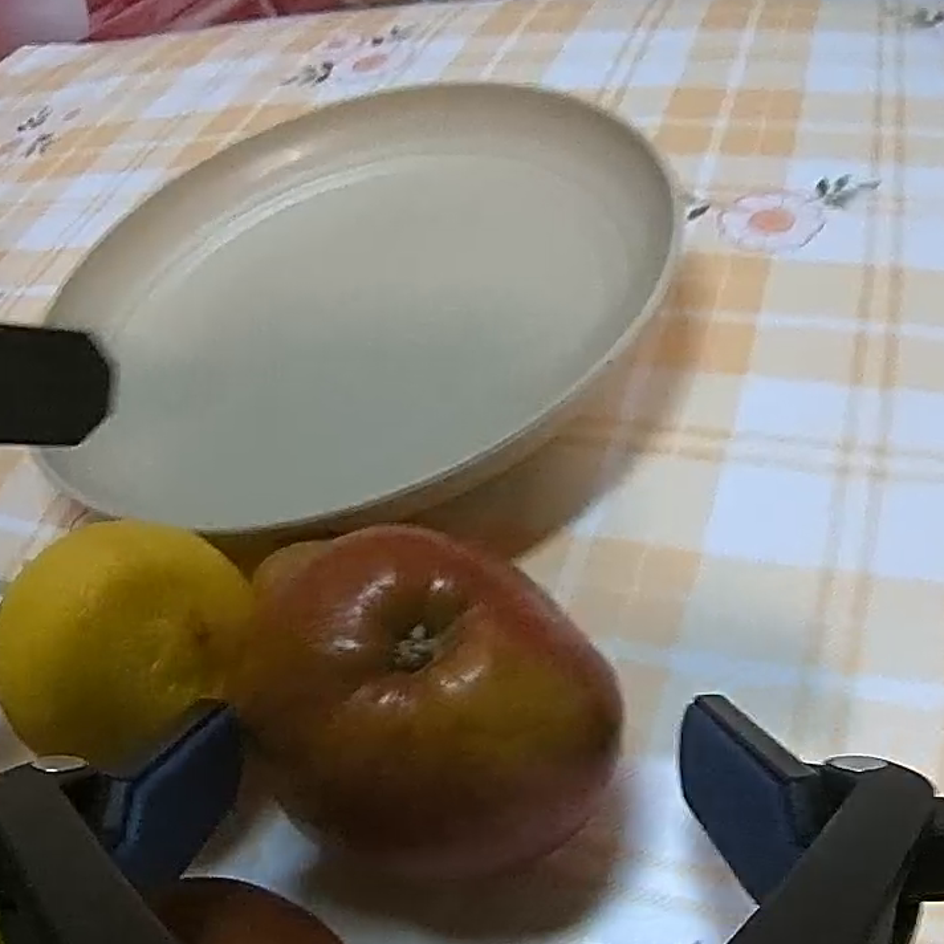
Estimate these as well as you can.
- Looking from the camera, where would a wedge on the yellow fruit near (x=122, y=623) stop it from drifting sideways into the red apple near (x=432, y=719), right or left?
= right
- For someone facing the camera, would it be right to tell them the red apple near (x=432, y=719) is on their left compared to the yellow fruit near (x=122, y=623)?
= yes
